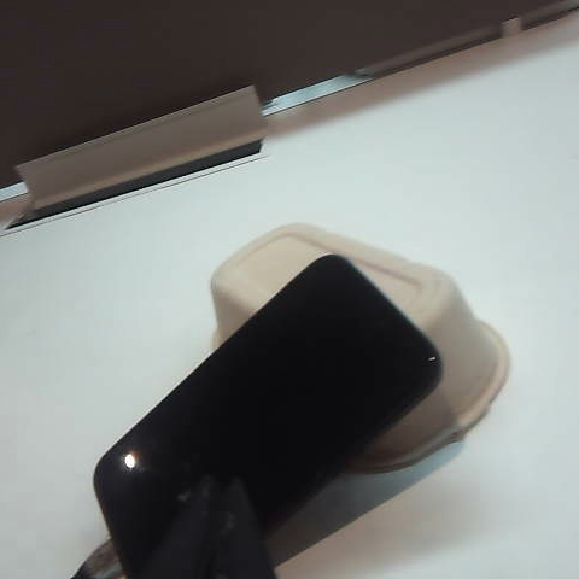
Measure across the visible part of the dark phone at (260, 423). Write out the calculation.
Physical size ≈ 16.0 cm
Edge pixels: (116, 551), (393, 307)
Size in pixels = √((393 − 116)² + (551 − 307)²) = 369 px
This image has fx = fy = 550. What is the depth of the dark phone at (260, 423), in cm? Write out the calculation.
Depth = focal length × physical size ÷ size in pixels = 550 × 16.0 ÷ 369 = 23.8 cm
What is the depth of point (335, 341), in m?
0.23
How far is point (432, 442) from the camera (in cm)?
25.2
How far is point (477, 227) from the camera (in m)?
0.38
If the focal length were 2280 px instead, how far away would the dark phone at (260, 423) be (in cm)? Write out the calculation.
Depth = focal length × physical size ÷ size in pixels = 2280 × 16.0 ÷ 369 = 98.9 cm
